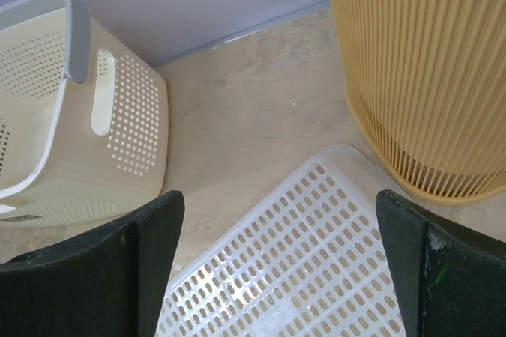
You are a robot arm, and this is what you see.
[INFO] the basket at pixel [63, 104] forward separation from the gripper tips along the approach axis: 0.172 m
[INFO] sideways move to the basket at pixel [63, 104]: Left 0.224 m
